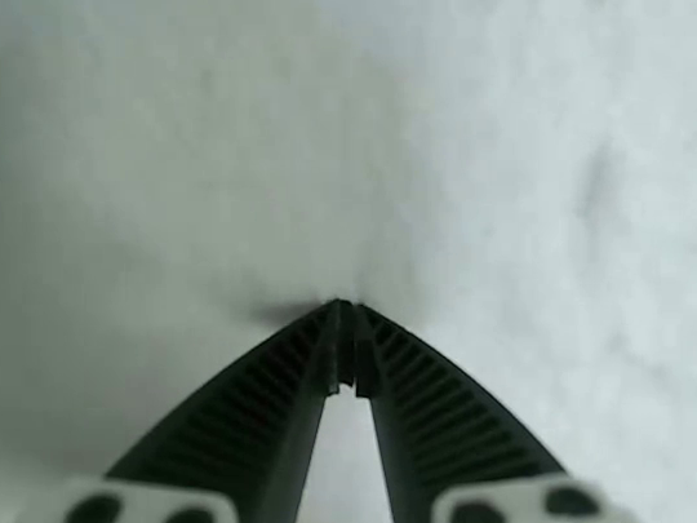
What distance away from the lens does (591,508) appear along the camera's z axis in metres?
0.073

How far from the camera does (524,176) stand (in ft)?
0.467

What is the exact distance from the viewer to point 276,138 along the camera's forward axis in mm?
139

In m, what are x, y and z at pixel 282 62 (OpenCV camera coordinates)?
(-0.015, -0.046, 0.134)

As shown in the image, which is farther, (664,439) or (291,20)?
(664,439)

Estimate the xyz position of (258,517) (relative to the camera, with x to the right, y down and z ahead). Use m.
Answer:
(-0.012, 0.034, 0.080)

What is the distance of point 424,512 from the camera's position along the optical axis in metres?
0.080

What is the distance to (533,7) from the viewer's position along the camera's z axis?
0.129m

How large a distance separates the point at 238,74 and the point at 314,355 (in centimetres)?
6.8

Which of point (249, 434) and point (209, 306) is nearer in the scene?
point (249, 434)

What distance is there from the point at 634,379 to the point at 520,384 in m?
0.032

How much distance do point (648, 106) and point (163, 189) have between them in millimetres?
119

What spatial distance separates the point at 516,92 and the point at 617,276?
0.184 ft

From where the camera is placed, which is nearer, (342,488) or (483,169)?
(483,169)

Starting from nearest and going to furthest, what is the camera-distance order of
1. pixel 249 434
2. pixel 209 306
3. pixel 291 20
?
pixel 249 434
pixel 291 20
pixel 209 306

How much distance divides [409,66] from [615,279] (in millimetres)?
77

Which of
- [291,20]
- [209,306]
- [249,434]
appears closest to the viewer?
[249,434]

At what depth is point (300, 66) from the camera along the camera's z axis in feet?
0.440

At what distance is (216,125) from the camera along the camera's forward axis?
139 mm

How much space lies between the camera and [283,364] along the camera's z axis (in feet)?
0.359

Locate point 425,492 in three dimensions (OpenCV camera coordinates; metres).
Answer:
(0.011, 0.032, 0.082)

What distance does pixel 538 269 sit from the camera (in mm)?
149

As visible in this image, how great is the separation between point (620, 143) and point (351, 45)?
0.070m
